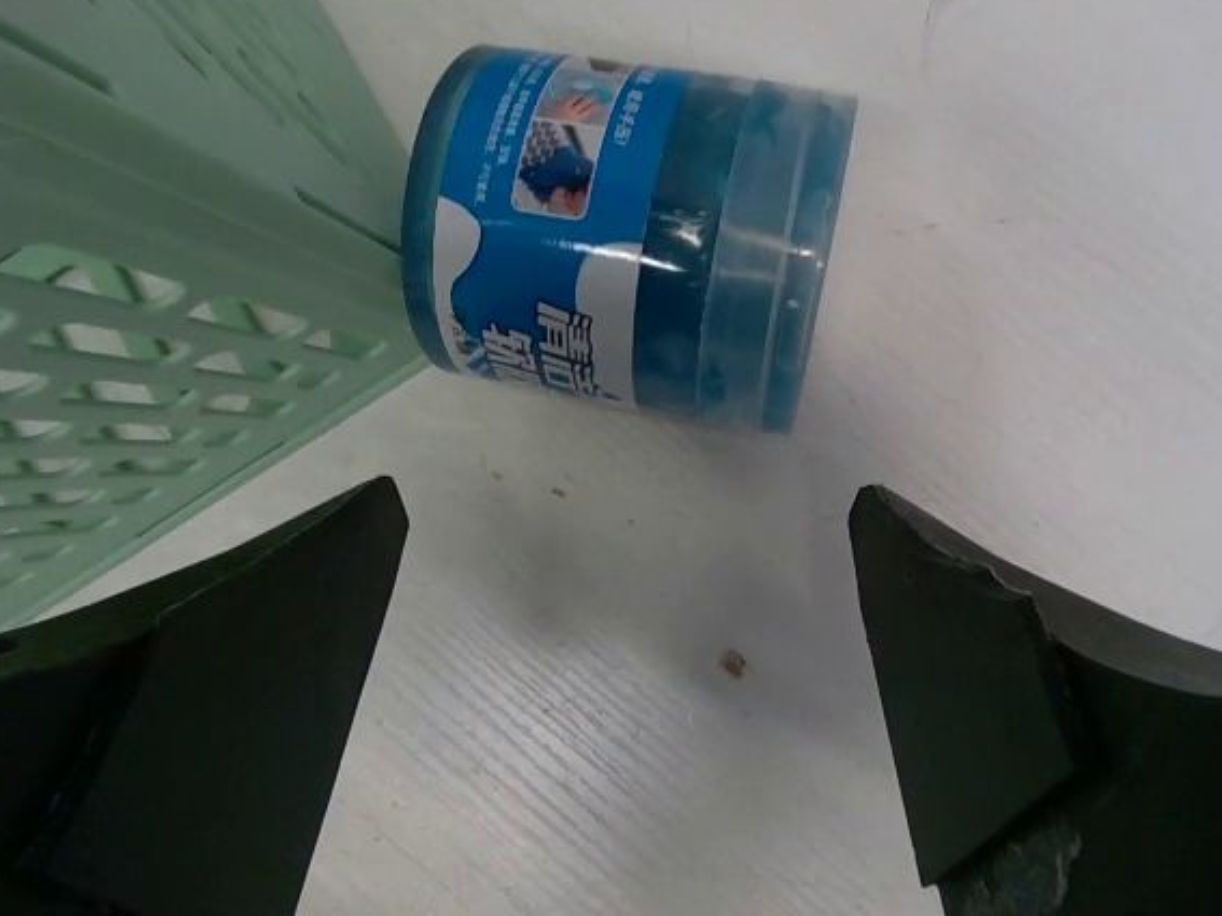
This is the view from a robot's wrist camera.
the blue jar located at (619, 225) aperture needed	2.7 in
